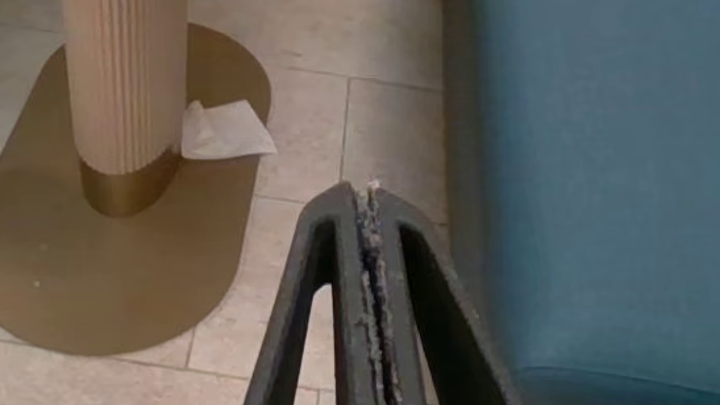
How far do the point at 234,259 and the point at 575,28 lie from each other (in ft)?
1.749

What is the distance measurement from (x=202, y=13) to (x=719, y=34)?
2.970 ft

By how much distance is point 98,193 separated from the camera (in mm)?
1194

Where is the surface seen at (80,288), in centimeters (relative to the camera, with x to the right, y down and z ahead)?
(-37.7, 11.6, 111.1)

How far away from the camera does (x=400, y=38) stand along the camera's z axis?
5.203 feet

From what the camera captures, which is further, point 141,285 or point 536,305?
point 141,285

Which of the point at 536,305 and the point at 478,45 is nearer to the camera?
the point at 536,305

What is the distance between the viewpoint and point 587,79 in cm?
89.5

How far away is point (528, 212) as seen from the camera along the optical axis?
0.759 metres

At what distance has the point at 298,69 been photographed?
1486 mm

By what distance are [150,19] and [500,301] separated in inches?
22.55

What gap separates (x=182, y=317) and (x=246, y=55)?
55.9 centimetres

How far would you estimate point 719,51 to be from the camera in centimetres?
95.6

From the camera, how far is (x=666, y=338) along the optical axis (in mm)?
686

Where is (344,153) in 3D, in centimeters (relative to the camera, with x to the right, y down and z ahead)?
(-3.1, -7.6, 136.2)

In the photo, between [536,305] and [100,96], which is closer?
[536,305]

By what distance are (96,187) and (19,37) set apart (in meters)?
0.424

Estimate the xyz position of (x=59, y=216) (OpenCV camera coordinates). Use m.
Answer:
(-0.433, 0.020, 1.187)

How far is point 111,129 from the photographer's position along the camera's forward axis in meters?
1.112

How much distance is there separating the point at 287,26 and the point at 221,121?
11.52 inches

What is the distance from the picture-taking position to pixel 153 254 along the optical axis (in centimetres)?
116.5
